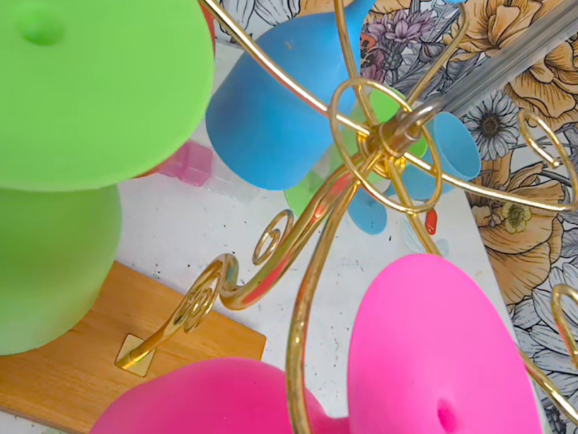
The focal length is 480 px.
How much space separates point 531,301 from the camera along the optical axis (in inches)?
31.84

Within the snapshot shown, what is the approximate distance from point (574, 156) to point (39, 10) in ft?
2.75

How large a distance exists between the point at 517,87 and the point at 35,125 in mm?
904

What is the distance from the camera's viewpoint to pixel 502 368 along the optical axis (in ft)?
0.43

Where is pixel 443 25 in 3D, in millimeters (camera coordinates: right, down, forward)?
(251, -288, 733)

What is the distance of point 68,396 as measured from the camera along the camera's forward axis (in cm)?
37.3

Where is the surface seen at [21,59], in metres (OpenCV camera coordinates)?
(-0.055, -0.031, 0.110)

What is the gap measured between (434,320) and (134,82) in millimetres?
92

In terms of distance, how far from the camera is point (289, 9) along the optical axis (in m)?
0.64

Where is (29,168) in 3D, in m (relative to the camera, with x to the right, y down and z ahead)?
(-0.050, -0.009, 0.102)

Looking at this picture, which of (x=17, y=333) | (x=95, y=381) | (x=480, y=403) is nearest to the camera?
(x=480, y=403)

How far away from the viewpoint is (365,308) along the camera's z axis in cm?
10.9

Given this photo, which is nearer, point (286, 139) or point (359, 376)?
point (359, 376)

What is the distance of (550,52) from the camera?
787 millimetres

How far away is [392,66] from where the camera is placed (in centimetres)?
80.5

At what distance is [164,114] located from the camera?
118mm

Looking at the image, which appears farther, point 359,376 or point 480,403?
point 480,403

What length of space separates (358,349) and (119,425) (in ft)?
0.43

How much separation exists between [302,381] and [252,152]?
22.7 centimetres

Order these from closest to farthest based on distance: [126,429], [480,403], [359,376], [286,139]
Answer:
[359,376]
[480,403]
[126,429]
[286,139]

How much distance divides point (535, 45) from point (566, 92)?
99 millimetres

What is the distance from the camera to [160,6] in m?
0.13

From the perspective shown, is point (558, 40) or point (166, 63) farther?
point (558, 40)
